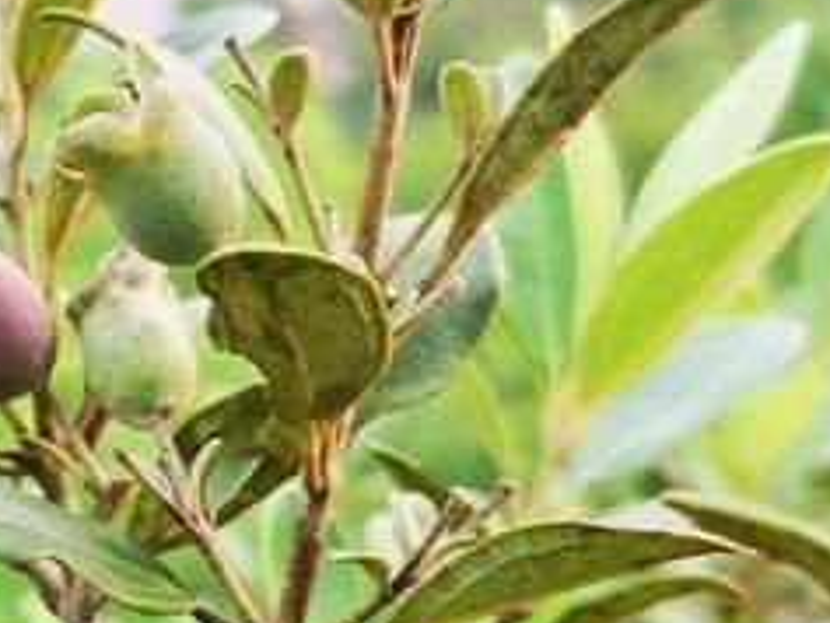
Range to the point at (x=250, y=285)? 0.249 m
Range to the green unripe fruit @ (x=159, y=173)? 0.264 m
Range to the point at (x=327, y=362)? 0.258 m
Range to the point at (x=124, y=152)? 0.264 m
